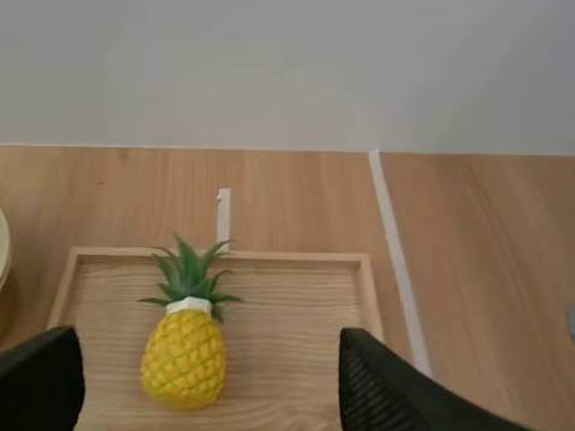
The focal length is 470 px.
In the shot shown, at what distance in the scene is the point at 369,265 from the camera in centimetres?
40.1

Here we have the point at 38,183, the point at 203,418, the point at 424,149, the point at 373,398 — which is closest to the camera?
the point at 373,398

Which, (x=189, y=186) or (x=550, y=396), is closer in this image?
(x=550, y=396)

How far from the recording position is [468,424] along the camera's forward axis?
2.71 inches

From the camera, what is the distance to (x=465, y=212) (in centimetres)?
47.7

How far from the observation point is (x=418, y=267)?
43.2 cm

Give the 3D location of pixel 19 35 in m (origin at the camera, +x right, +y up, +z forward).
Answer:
(-0.231, 0.156, 0.388)

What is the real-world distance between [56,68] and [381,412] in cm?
43.9

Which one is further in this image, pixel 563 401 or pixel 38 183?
pixel 38 183

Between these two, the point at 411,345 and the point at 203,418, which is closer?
the point at 203,418

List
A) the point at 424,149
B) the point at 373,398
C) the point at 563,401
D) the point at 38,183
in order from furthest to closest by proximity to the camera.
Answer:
the point at 424,149 > the point at 38,183 > the point at 563,401 > the point at 373,398

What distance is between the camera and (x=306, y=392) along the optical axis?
347mm

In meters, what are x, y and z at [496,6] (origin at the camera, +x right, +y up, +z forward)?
(0.176, 0.176, 0.400)

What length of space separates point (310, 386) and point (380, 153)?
27.4cm

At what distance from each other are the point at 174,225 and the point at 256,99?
14.8cm

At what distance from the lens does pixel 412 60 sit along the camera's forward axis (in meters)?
0.435

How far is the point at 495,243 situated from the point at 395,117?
0.521ft

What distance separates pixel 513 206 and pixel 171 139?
36.2 cm

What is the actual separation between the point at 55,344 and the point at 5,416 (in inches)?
0.81

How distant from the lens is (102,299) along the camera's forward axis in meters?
0.378

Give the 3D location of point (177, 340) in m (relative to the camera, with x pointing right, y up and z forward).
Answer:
(-0.073, -0.083, 0.303)

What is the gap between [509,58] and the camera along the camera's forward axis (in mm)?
441

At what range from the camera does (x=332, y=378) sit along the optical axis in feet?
1.162
